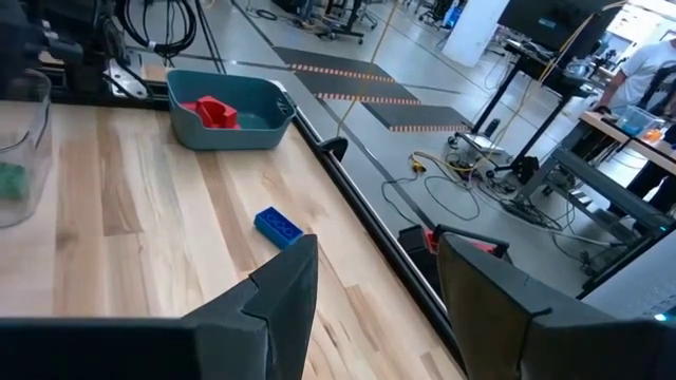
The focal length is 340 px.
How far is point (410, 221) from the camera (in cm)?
227.1
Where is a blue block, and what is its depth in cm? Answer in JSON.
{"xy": [277, 226], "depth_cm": 48.5}
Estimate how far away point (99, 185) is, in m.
0.448
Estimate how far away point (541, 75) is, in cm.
276.5
